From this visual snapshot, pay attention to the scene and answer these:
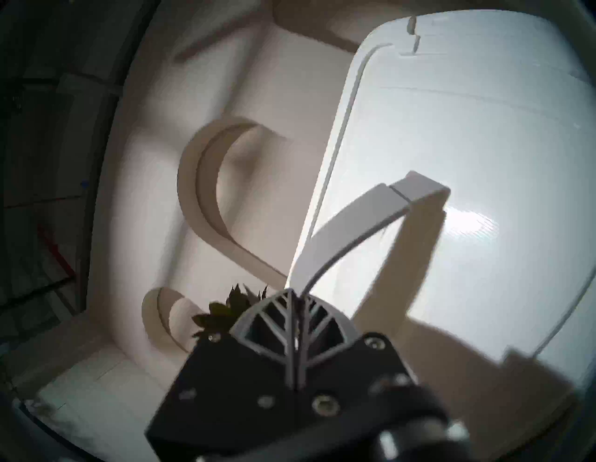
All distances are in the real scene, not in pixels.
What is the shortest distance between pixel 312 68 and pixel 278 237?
0.997 m

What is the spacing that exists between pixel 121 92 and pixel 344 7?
1.683m

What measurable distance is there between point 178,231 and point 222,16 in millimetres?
1404

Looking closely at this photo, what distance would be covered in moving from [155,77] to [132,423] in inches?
108.96

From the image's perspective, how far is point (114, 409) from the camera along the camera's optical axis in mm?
1502

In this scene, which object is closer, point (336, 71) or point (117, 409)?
point (336, 71)

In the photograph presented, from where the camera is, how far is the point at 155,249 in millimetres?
1609

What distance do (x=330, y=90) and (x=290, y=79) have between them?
0.221 metres

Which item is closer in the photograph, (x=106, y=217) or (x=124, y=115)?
(x=124, y=115)

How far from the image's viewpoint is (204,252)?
1473 millimetres

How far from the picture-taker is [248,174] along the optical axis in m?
1.488

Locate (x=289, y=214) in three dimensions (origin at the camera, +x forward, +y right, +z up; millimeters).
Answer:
(1458, -37, 94)

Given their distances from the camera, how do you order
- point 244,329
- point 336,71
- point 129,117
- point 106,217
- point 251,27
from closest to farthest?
point 244,329 → point 336,71 → point 251,27 → point 129,117 → point 106,217

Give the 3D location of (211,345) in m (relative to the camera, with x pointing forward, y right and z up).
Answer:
(0.072, -0.028, -0.039)

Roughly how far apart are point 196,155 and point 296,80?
842 millimetres

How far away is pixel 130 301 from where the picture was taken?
6.012ft

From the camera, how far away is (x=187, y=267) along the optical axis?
1.548m

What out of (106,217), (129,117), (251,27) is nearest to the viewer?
(251,27)

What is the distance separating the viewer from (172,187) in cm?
145.5

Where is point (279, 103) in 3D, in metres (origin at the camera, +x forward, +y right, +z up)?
(1.159, -0.083, 0.666)

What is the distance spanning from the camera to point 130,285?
179.0 centimetres

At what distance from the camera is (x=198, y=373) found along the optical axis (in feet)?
0.195

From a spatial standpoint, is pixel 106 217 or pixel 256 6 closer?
pixel 256 6
